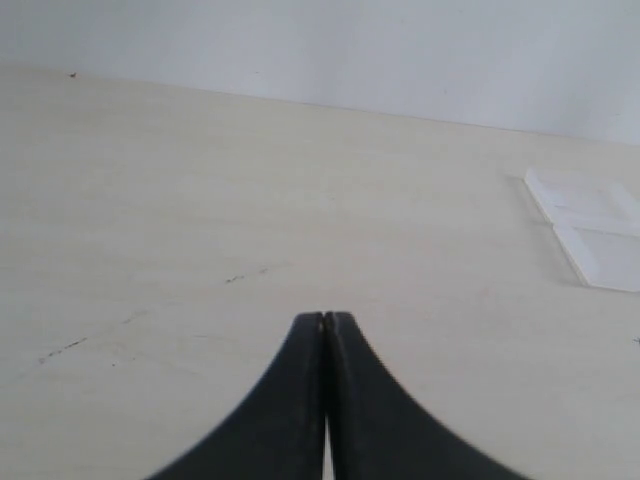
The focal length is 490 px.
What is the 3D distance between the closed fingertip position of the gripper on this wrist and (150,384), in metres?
0.222

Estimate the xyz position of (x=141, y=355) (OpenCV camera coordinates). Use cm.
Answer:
(-11.4, 8.9, 31.9)

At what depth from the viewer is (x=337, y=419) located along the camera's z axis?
0.087 meters

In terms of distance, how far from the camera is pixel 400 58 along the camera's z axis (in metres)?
0.652

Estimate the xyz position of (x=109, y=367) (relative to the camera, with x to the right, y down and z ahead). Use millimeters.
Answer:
(-130, 93, 308)

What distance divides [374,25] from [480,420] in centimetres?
48.4

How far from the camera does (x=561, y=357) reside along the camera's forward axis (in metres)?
0.366

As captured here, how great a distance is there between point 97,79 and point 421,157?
43.9 cm

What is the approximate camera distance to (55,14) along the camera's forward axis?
0.615 m

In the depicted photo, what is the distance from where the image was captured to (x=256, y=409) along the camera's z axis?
2.99 inches

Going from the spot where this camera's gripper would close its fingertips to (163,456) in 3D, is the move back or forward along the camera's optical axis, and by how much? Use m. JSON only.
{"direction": "forward", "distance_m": 0.149}

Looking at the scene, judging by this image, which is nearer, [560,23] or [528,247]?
[528,247]

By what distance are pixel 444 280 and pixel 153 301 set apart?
235mm

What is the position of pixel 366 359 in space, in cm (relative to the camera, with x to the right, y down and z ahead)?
(0.9, 2.6, 9.1)

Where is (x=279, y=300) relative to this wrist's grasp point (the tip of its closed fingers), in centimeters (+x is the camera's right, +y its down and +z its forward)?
(-3.1, 3.1, 25.4)

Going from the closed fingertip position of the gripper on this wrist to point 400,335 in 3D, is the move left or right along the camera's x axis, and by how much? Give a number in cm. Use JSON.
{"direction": "right", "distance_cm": 5.9}

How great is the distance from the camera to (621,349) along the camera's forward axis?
1.254ft

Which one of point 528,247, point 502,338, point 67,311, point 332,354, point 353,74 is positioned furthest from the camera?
point 353,74

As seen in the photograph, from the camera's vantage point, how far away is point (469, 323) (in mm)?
381

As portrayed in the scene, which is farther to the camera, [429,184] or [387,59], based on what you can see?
[387,59]

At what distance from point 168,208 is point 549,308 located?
340 mm

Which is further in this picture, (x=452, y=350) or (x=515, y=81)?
(x=515, y=81)

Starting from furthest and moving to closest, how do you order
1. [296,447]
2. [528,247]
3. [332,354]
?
[528,247] > [332,354] > [296,447]

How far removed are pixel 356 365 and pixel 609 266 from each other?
1.531 feet

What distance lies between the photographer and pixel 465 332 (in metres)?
0.373

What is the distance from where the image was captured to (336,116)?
670 mm

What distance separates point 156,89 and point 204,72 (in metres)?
0.067
